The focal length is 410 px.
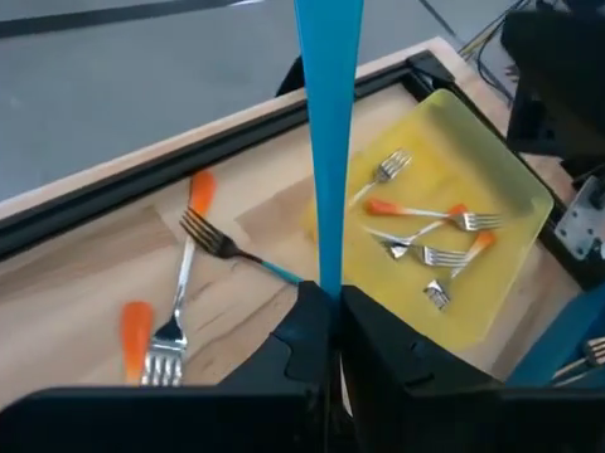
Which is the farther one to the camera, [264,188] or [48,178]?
[48,178]

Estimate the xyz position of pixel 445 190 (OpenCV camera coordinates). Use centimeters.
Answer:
(17.3, -4.3, 49.6)

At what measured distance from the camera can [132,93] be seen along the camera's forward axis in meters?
1.410

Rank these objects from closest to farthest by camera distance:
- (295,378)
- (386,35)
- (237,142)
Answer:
1. (295,378)
2. (237,142)
3. (386,35)

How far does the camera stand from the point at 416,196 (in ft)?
1.538

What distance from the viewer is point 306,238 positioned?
1.253 ft

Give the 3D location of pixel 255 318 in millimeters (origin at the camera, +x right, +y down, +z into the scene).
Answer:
(-38, 74, 326)

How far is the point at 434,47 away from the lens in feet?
2.105

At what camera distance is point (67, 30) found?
142.0cm

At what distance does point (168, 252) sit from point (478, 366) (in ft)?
1.018

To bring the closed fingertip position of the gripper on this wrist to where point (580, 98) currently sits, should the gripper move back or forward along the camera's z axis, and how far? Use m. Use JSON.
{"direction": "forward", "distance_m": 0.036}

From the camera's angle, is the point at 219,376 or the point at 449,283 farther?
the point at 449,283

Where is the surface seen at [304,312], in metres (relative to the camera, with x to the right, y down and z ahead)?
(0.000, 0.018, 0.086)

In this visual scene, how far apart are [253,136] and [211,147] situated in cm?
4.8

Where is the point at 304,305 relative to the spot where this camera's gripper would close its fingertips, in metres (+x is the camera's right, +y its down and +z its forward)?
(-0.008, -0.003, -0.019)

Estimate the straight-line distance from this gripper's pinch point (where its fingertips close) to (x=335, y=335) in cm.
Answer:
2.0

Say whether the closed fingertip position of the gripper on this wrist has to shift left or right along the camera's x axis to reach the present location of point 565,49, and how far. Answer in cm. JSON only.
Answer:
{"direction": "right", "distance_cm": 8.0}

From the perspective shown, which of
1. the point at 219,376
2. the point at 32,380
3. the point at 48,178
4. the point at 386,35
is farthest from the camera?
the point at 386,35

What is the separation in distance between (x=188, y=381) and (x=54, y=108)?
129.4 cm

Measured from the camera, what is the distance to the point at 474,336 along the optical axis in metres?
0.329

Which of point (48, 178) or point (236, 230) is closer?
point (236, 230)

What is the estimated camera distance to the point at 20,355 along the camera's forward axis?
0.824 ft

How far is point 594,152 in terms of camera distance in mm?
165

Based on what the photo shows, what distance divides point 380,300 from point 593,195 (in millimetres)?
432

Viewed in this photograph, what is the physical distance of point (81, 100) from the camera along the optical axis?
1.316 meters

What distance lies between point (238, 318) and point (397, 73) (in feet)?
1.313

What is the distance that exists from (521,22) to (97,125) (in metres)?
1.399
